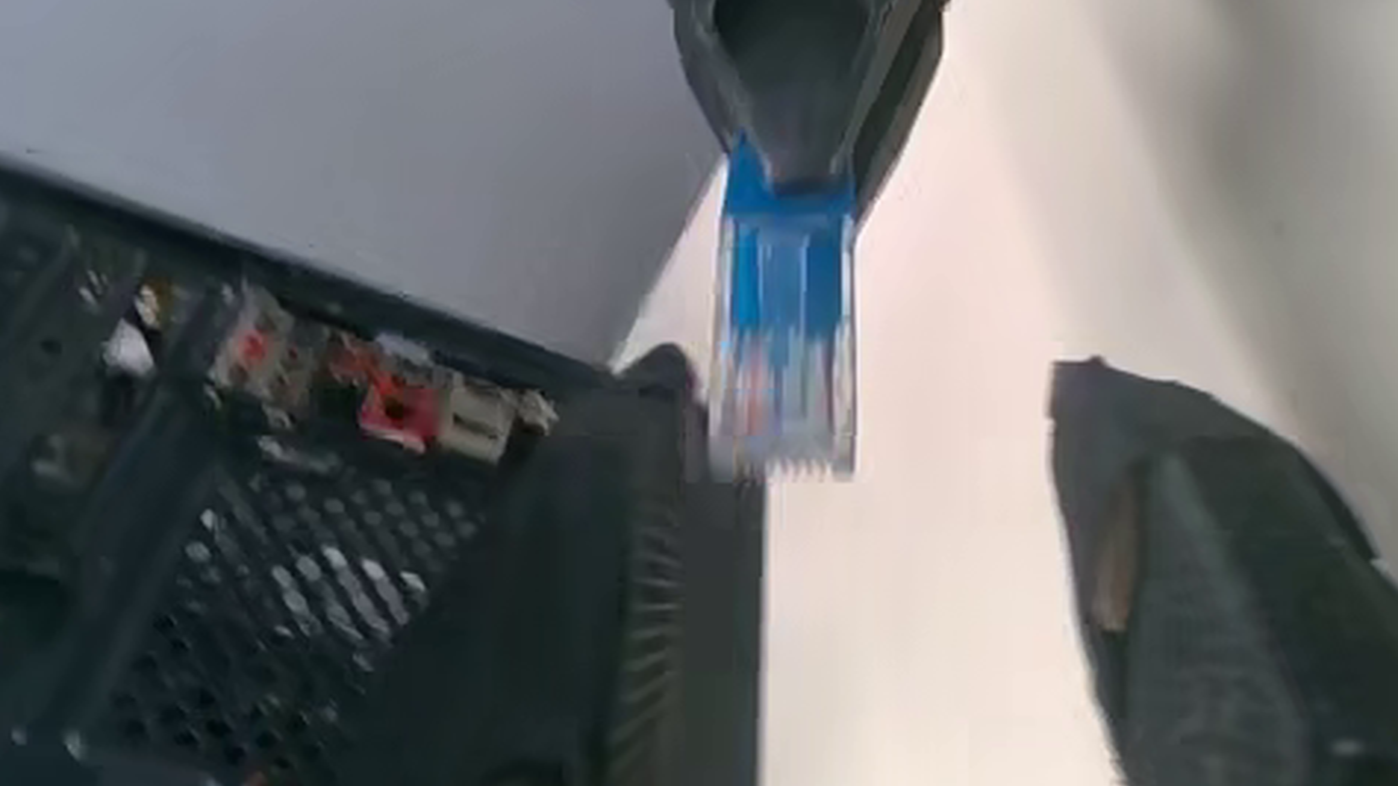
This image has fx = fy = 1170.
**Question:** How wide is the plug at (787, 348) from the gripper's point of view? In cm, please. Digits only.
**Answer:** 1.1

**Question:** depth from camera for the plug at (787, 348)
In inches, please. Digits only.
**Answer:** 3.5

